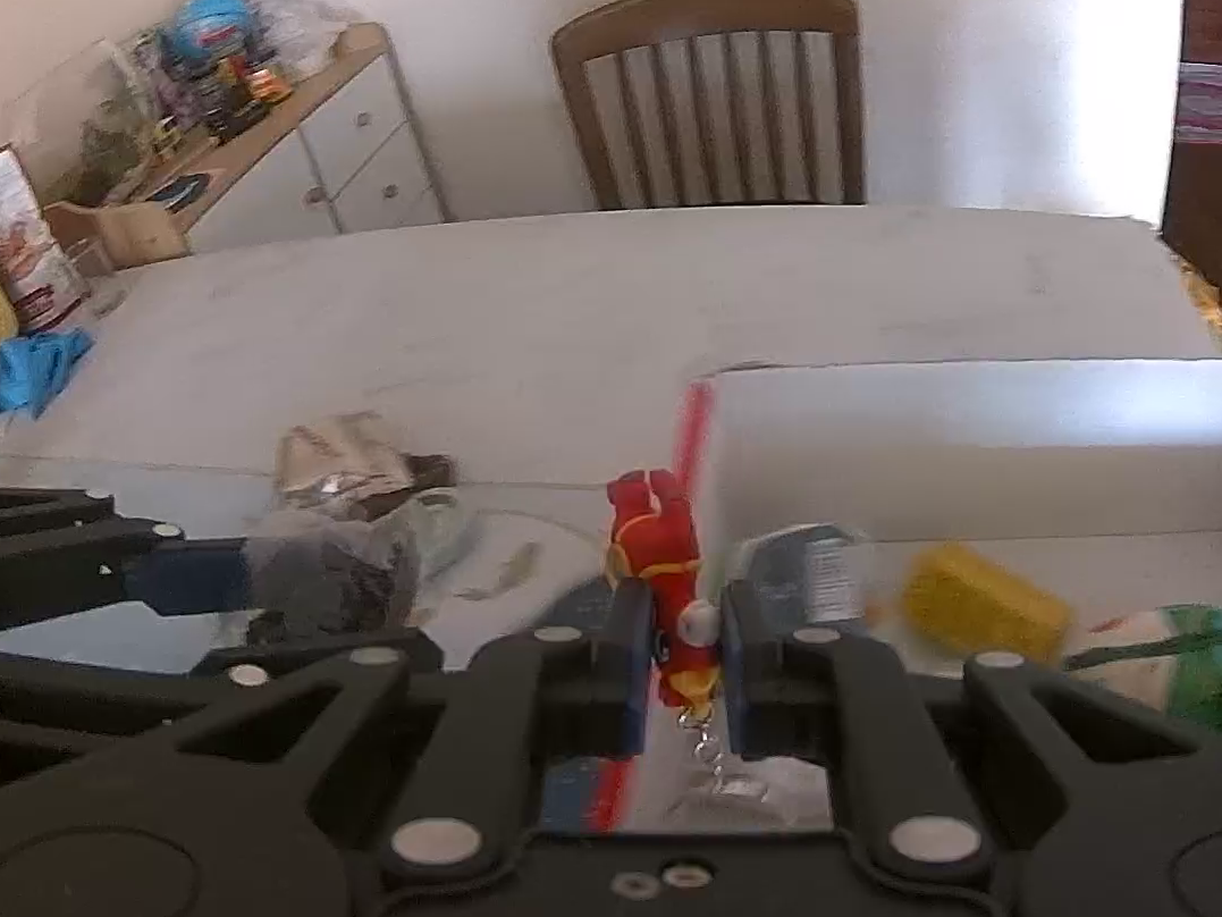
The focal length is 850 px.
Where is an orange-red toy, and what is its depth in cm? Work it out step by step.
Position in the image: (652, 520)
Edge pixels: (631, 473), (693, 709)
Apparent size = sqrt((693 - 631)^2 + (709 - 473)^2) = 244 px
True size ≈ 4.5 cm
Distance = focal length * true size / apparent size = 850 * 4.5 / 244 = 15.7 cm
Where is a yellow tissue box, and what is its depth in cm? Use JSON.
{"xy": [962, 602], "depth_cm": 33.2}
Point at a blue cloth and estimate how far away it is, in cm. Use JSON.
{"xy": [28, 371], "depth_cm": 66.1}
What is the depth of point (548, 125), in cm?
136.8
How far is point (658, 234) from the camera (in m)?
0.656
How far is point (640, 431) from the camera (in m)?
0.497
